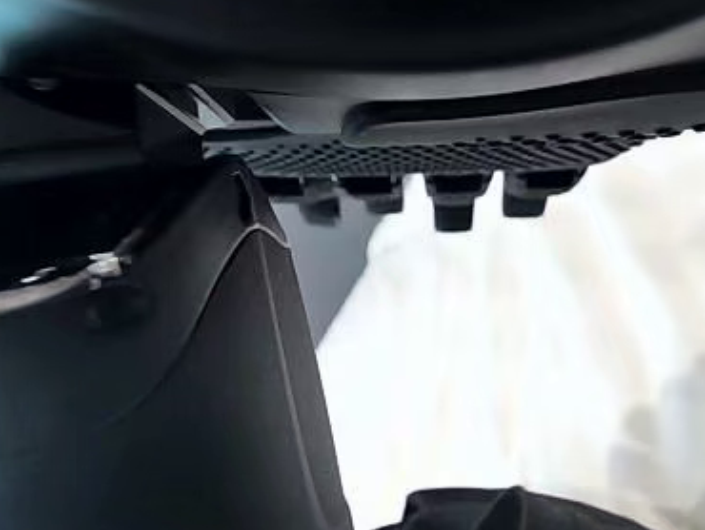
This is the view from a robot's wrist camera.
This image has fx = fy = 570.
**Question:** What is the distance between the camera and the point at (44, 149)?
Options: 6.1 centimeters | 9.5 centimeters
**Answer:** 6.1 centimeters

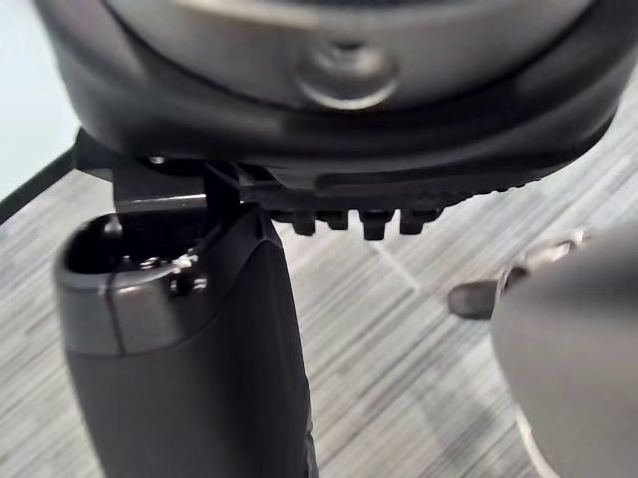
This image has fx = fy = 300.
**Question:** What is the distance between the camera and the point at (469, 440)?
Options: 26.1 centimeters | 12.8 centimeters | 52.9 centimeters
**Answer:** 52.9 centimeters

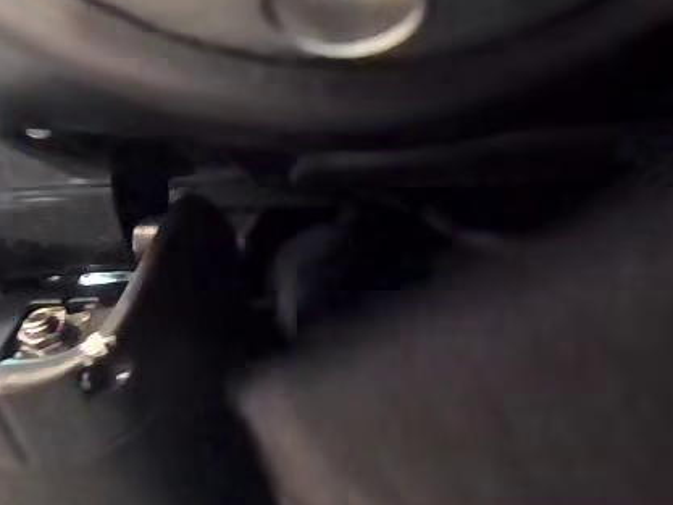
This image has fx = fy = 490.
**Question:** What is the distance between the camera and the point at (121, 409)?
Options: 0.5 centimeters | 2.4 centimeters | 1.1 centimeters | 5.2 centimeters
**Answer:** 5.2 centimeters

